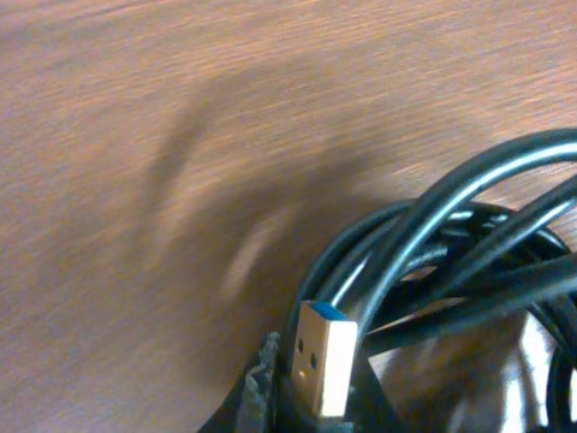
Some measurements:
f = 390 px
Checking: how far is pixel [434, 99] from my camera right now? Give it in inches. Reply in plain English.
Its depth is about 5.0 in.
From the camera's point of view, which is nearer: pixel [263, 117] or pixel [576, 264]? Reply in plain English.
It looks like pixel [576, 264] is nearer.
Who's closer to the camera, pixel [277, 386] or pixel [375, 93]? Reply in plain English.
Pixel [277, 386] is nearer the lens.
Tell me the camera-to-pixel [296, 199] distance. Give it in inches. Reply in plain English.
Depth: 4.7 in.
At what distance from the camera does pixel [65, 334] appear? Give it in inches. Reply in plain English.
The camera is 4.2 in from pixel [65, 334].
